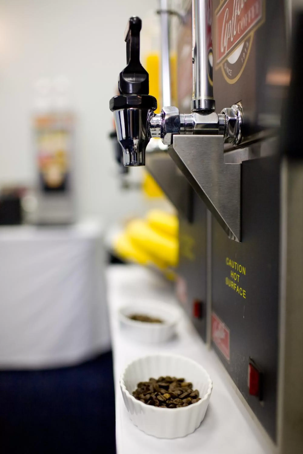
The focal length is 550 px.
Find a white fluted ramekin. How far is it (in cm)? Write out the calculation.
Location: (165, 415)
Edges: (128, 365), (200, 423)
Span in pixels = sqrt((200 - 128)^2 + (423 - 365)^2) = 92 px
True span ≈ 8.3 cm
Distance from the camera = focal length * true span / span in pixels = 550 * 8.3 / 92 = 49.6 cm
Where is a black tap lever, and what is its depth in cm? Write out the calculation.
Location: (132, 101)
Edges: (132, 165), (134, 17)
Span in pixels = sqrt((134 - 132)^2 + (165 - 17)^2) = 148 px
True span ≈ 12.5 cm
Distance from the camera = focal length * true span / span in pixels = 550 * 12.5 / 148 = 46.5 cm
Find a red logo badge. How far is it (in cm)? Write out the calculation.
Location: (220, 335)
Edges: (213, 312), (228, 360)
Span in pixels = sqrt((228 - 213)^2 + (360 - 312)^2) = 50 px
True span ≈ 5.3 cm
Distance from the camera = focal length * true span / span in pixels = 550 * 5.3 / 50 = 58.3 cm
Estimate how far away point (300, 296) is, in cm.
41.5
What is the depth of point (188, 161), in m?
0.482
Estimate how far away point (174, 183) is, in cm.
70.8
